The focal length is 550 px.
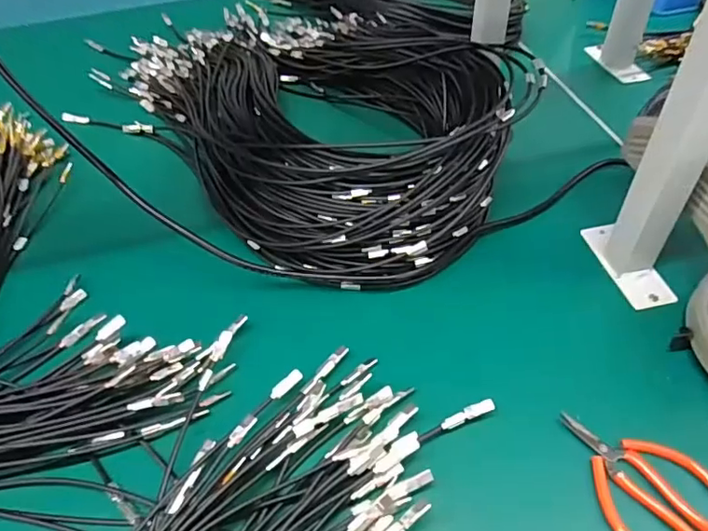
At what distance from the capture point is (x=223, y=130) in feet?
1.73

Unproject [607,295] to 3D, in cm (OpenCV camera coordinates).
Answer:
(21.2, 2.6, 45.5)

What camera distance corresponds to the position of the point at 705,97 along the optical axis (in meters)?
0.35

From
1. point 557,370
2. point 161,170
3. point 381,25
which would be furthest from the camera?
point 381,25

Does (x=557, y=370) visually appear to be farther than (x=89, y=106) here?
No

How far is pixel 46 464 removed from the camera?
1.268 ft

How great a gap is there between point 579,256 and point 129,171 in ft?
1.53

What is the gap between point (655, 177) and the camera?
40.9cm

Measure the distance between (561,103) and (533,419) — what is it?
1.473ft

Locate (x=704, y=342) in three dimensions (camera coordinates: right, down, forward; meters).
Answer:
(0.257, 0.056, 0.395)

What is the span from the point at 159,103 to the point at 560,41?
1.803 feet

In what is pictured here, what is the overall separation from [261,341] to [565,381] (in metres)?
0.24

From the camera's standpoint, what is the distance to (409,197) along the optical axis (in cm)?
45.0

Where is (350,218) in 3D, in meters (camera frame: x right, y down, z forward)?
(-0.003, -0.038, 0.464)

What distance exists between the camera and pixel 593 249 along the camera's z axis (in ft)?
1.64

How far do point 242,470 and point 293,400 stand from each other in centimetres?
6.2

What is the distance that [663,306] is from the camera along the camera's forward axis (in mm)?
445

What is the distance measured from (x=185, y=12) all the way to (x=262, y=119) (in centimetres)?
48.1

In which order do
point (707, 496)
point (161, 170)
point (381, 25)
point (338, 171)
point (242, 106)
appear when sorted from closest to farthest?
point (707, 496) → point (338, 171) → point (242, 106) → point (161, 170) → point (381, 25)

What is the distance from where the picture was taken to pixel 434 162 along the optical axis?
0.46 meters

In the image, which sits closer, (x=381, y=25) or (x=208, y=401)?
(x=208, y=401)

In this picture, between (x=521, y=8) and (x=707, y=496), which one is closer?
(x=707, y=496)

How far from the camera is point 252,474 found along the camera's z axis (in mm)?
358
